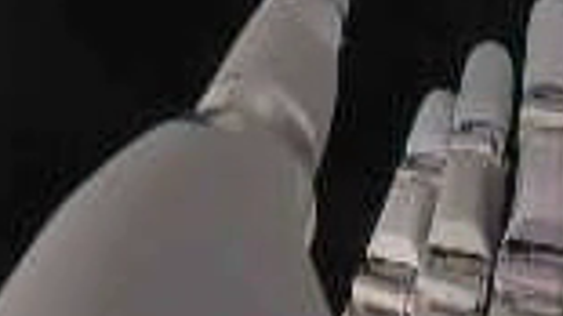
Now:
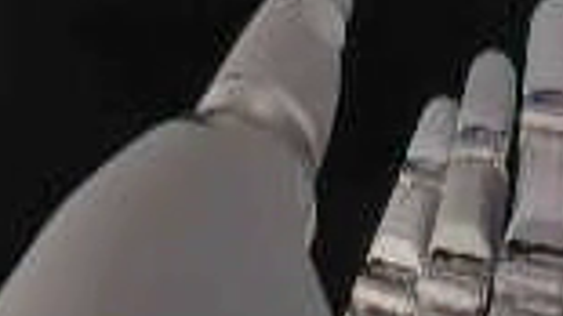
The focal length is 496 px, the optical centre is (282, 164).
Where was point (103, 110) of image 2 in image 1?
[105, 73]
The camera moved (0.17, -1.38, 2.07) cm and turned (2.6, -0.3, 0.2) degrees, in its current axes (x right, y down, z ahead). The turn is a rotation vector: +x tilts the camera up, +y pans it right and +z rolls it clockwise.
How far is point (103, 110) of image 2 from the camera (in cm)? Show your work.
Same point in image 1: (105, 73)
Lens distortion: too large to triangulate
Depth by eye: about 77.5 cm
